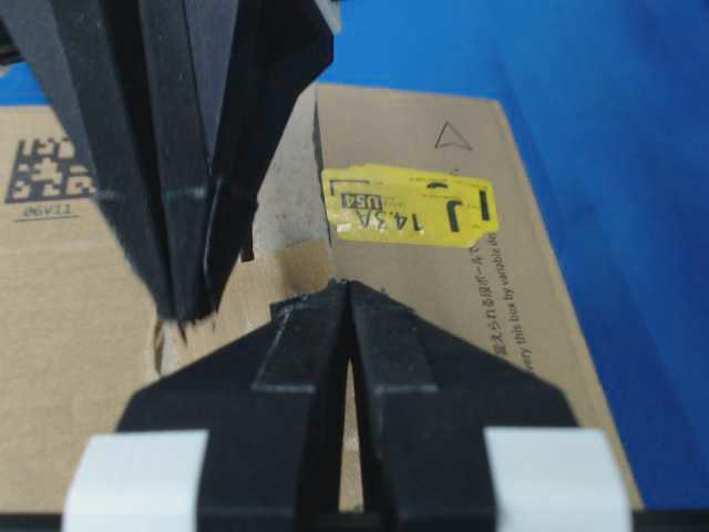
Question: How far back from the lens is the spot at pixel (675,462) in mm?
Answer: About 309 mm from the camera.

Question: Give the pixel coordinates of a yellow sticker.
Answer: (406,212)

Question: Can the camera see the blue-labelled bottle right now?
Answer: no

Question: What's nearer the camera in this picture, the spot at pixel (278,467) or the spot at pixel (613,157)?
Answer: The nearer one is the spot at pixel (278,467).

